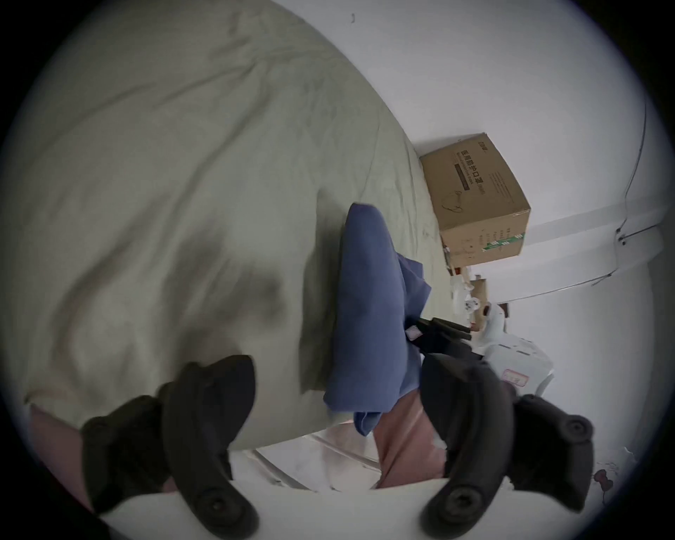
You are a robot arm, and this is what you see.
closer one (the point at (481,232), the point at (267,101)) = point at (267,101)
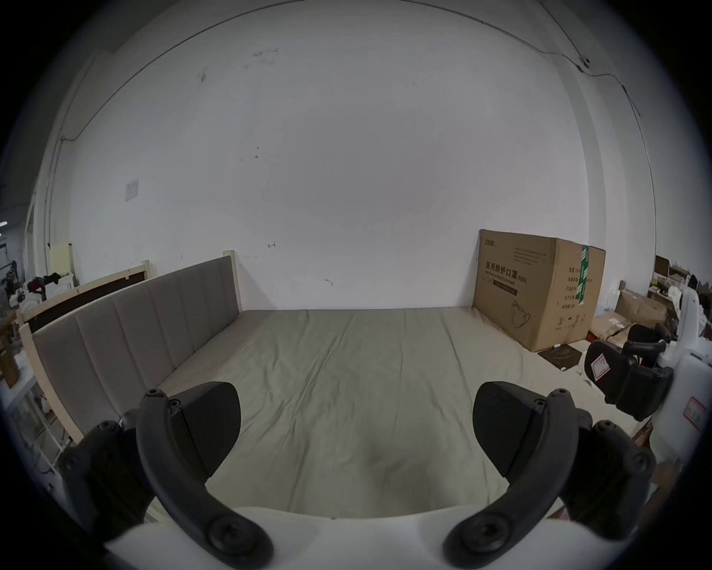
closer one (the point at (182,247), the point at (397,415)) = point at (397,415)
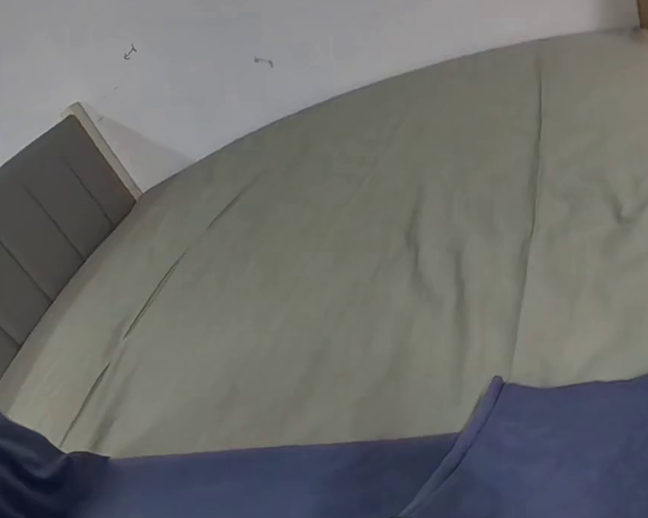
closer one (the point at (512,332), the point at (94,213)) = point at (512,332)
